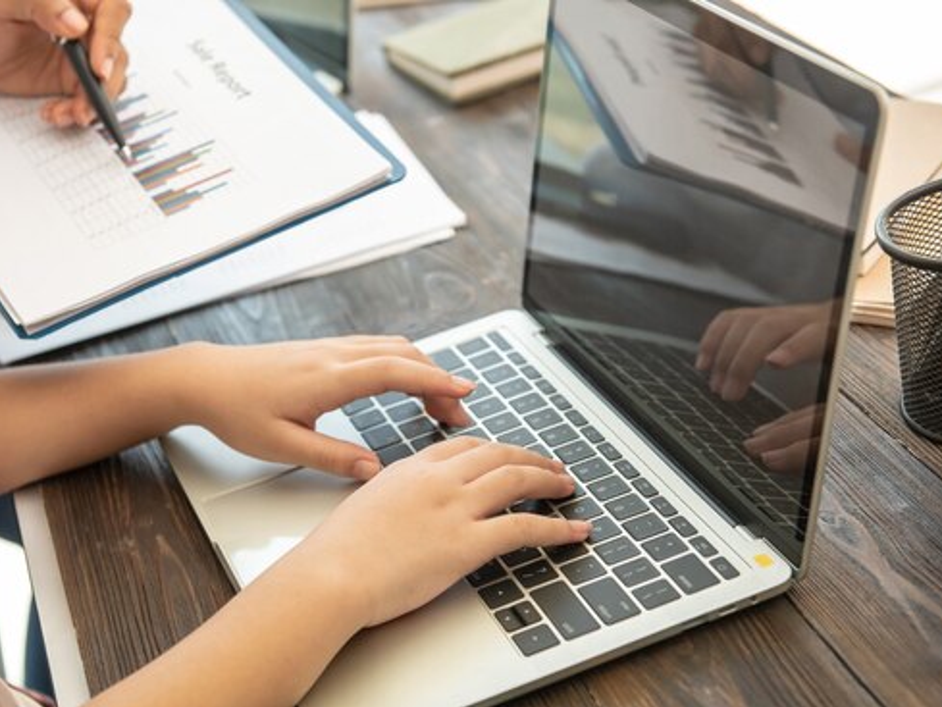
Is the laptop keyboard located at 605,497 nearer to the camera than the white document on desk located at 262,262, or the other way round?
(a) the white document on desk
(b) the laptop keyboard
b
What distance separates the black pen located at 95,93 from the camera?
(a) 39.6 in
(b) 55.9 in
a
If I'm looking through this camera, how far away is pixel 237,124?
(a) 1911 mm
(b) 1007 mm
b
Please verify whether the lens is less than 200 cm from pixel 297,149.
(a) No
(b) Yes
b
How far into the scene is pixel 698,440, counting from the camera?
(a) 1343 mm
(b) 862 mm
b
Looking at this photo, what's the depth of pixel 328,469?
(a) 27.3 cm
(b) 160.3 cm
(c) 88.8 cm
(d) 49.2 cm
c
